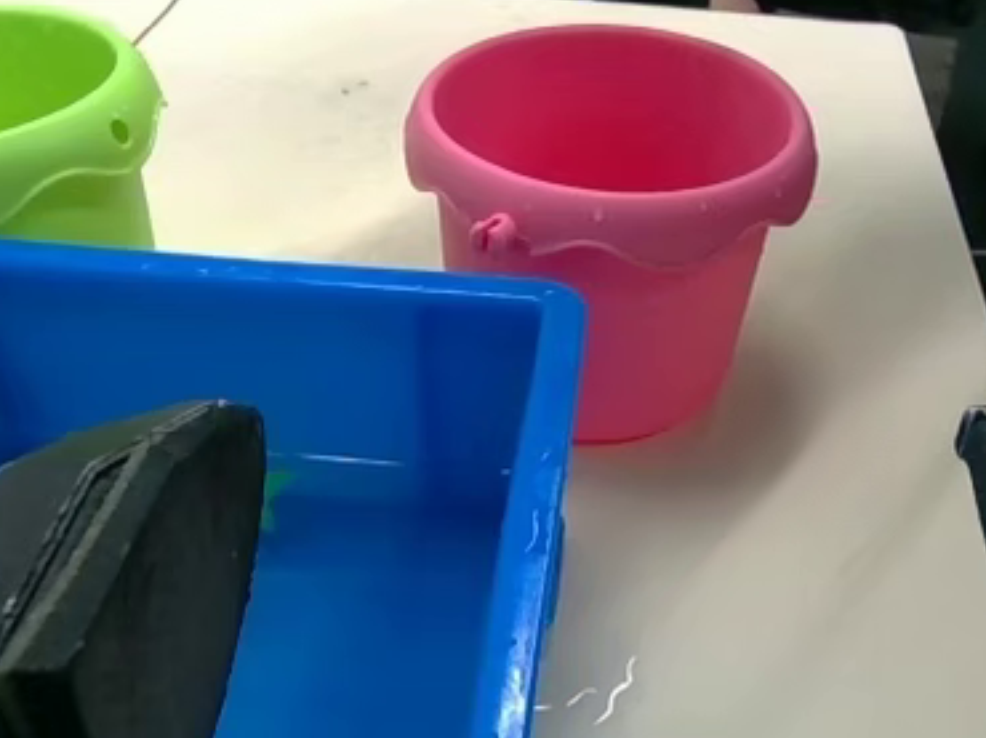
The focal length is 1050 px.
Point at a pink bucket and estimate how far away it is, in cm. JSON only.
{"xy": [624, 163], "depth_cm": 34.1}
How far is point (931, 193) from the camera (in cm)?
43.9
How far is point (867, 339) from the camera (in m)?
0.37
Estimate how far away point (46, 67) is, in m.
0.32
